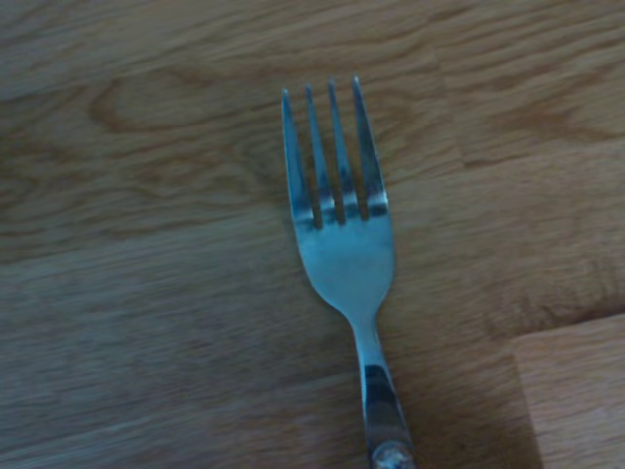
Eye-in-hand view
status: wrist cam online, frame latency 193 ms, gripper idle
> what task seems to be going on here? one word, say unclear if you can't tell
unclear
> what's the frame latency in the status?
193 ms
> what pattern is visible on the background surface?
wood grain
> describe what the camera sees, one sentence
A silver metal fork lies on a brown wooden surface with its four tines pointing toward the top of the picture.
> Please tell me the depth of the spot at (571, 70) as seen from the camera. [mm] Digits only.
174
> How far is the spot at (389, 404) from where the picture was taken? [mm] Digits only.
146
> how far away is the fork at (341, 253) from the camera in this shot
[mm] Digits only.
162
> Let me know the depth of the spot at (66, 268). [mm] Digits only.
164
